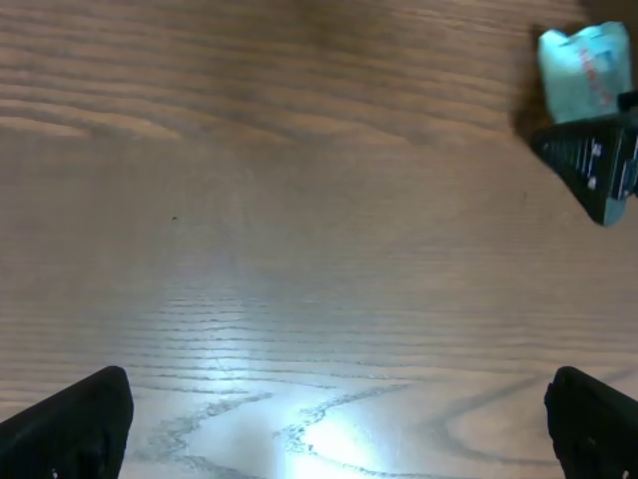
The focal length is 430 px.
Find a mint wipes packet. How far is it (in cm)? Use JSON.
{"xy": [585, 59], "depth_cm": 31.3}
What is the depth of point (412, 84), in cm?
31.9
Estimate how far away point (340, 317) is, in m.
0.321
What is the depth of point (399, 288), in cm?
32.6
